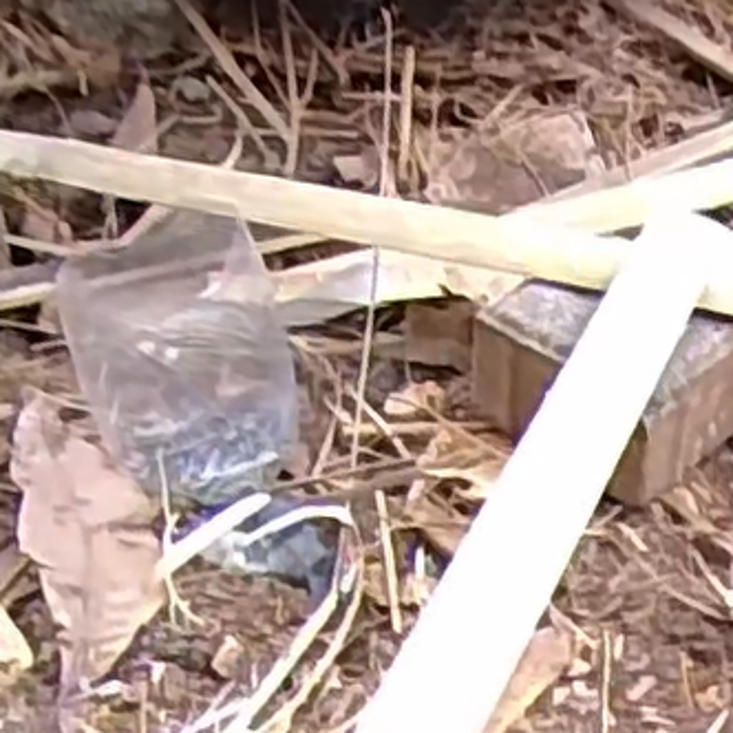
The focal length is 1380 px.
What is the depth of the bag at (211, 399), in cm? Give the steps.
Opposite edges: (190, 209), (309, 587)
Real size ≈ 18.1 cm
Size in the image = √((309 - 190)² + (587 - 209)²) = 396 px
Distance = focal length · real size / size in the image = 1380 · 18.1 / 396 = 63.1 cm
